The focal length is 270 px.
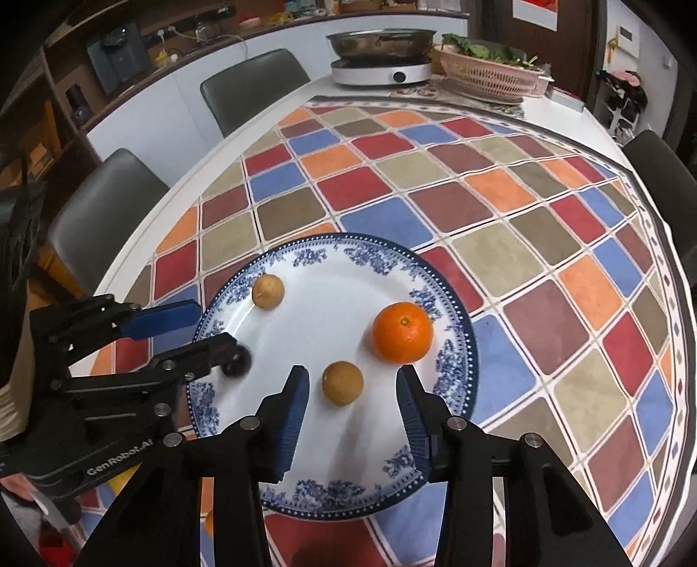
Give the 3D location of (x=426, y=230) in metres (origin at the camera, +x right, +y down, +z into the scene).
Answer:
(0.069, -0.066, 0.238)

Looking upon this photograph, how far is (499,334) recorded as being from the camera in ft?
0.592

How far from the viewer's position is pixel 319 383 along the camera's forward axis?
180 millimetres

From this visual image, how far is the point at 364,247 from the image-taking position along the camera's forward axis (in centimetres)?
22.1

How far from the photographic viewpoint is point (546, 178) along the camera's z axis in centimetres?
26.3

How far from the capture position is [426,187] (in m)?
0.270

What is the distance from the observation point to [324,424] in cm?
16.6

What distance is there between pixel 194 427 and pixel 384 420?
0.468 ft

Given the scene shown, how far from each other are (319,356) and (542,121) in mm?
616

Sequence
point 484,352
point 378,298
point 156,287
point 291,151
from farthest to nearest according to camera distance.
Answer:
point 291,151 → point 156,287 → point 378,298 → point 484,352

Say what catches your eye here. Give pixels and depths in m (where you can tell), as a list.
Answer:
- blue-and-white plate (457, 323): 0.176 m
- brown round fruit (342, 383): 0.156 m
- dark plum (237, 360)
- small tan fruit (268, 291): 0.200 m

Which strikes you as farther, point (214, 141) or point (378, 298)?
point (214, 141)

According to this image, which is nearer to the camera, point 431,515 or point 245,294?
point 431,515

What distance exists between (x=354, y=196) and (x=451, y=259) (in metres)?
0.126

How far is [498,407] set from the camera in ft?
0.509

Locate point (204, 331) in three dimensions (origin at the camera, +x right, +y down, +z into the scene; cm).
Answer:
(-12.6, 2.6, 20.4)

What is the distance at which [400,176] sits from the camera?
28.4 centimetres

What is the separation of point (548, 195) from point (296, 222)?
0.304m
